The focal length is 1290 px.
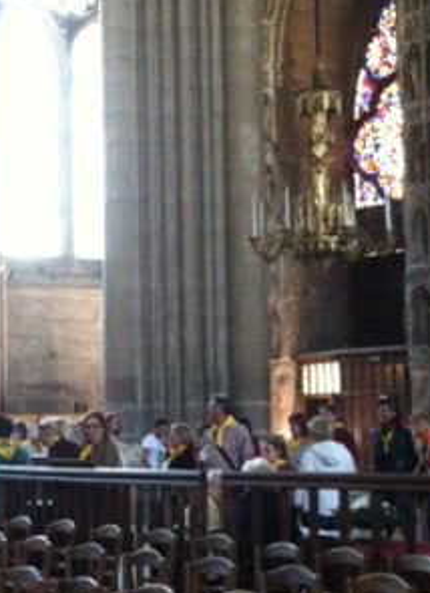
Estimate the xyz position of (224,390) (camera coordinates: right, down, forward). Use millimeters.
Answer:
(108, 1122, 15244)

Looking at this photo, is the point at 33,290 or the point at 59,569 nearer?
the point at 59,569

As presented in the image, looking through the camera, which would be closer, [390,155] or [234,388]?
[234,388]

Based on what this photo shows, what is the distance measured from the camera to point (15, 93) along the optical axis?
27.7 meters

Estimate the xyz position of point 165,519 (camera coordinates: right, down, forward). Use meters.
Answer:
(-0.32, 1.43, 8.22)

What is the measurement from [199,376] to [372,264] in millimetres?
16240

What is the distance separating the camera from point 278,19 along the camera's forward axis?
29876 mm

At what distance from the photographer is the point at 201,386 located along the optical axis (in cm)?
1527

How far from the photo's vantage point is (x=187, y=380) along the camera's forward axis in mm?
15275

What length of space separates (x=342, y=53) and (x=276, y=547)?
25798mm

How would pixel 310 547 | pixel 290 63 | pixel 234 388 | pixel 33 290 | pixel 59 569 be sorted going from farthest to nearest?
pixel 290 63
pixel 33 290
pixel 234 388
pixel 59 569
pixel 310 547

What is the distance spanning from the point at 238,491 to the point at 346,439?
5366mm

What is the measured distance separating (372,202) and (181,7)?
1542 cm

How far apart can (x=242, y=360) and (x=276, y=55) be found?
15.9 meters

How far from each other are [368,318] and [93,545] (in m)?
23.9

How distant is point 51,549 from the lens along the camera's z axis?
7707 mm

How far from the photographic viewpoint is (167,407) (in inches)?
600

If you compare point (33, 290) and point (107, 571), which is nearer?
point (107, 571)

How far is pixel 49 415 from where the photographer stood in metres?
24.9

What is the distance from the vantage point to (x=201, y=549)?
7903 millimetres

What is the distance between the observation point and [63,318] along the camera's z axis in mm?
25718

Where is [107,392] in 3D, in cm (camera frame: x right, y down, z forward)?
(-130, 117, 1562)

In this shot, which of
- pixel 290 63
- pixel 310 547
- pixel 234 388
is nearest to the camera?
pixel 310 547
